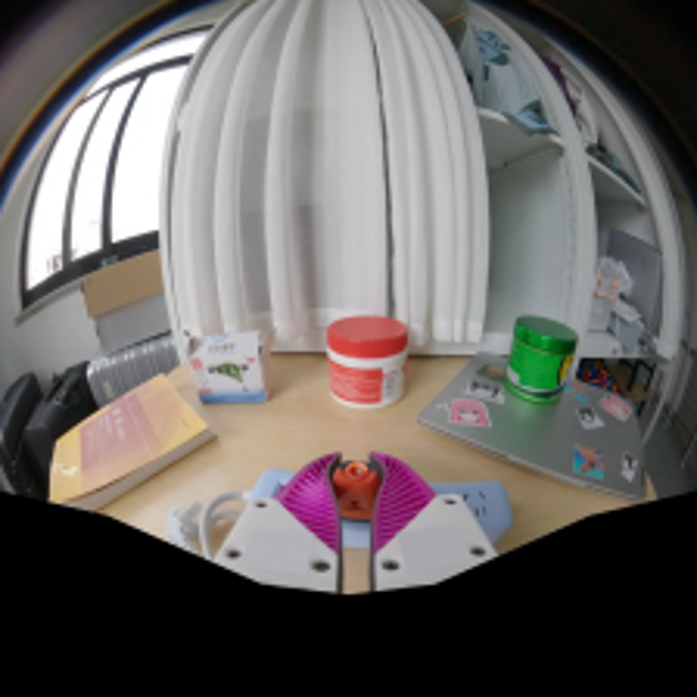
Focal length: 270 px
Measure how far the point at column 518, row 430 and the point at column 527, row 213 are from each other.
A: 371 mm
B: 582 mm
B
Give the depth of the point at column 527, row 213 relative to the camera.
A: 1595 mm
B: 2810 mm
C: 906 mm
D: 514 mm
D
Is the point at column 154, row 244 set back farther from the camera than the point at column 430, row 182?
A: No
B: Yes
B
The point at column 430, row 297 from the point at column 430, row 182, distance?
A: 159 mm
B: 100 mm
A
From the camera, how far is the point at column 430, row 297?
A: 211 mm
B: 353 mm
B
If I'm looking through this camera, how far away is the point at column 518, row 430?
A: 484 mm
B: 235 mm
B
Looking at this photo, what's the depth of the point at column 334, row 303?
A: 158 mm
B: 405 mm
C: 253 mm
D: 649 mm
B
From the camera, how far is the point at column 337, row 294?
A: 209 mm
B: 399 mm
B
